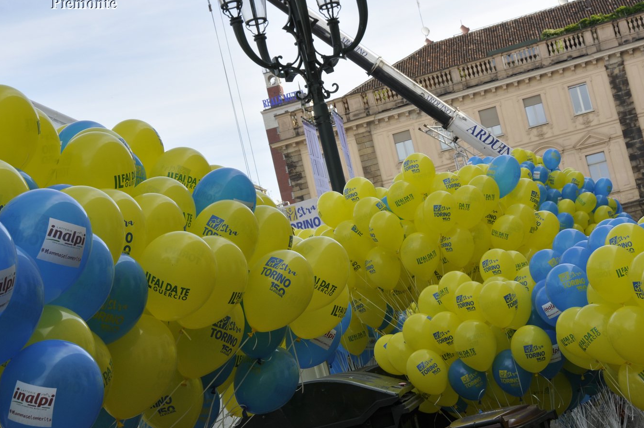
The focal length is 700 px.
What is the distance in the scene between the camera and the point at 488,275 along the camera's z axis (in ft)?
22.2

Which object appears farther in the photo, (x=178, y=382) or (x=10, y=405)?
(x=178, y=382)

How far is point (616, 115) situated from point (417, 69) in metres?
8.84

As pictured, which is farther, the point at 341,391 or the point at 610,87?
the point at 610,87

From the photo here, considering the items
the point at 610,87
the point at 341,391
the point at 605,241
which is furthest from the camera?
the point at 610,87

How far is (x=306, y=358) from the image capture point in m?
5.00

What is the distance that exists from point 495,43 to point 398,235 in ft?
85.8

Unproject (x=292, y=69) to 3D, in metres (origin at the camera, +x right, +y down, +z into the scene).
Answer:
(-0.29, -1.41, 6.86)

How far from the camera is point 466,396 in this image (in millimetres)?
6523

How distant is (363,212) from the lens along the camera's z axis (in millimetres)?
7691

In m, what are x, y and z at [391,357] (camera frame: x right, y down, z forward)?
(0.68, 1.41, 6.85)

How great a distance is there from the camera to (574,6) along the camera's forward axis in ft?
102

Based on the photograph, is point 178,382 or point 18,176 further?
point 178,382

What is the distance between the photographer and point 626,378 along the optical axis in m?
4.95

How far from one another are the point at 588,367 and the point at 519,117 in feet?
79.1

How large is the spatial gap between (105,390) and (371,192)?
220 inches

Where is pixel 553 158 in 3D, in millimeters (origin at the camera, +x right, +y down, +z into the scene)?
(4215, -1001, 12637)

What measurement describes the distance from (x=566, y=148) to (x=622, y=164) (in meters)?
2.18

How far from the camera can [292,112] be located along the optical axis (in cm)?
2978

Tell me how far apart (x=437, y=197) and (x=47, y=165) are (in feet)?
15.1

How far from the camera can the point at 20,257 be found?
236cm

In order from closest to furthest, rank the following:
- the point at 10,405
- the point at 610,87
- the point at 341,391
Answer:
the point at 10,405 → the point at 341,391 → the point at 610,87

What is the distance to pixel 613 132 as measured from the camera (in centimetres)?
2734
